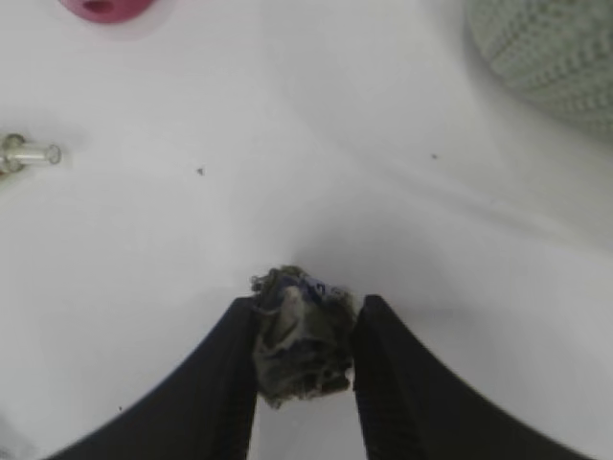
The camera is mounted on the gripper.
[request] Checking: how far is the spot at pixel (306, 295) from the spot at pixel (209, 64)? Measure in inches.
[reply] Best guess: 2.9 inches.
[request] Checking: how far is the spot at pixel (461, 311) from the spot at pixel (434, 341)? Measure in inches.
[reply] Best guess: 0.4 inches.
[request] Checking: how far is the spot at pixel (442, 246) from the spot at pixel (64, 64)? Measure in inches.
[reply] Best guess: 4.8 inches.
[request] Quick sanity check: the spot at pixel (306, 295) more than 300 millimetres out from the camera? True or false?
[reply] False
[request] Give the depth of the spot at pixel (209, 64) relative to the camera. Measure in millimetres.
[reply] About 137 millimetres.
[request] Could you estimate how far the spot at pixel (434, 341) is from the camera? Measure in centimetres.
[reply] 13.2 centimetres from the camera.
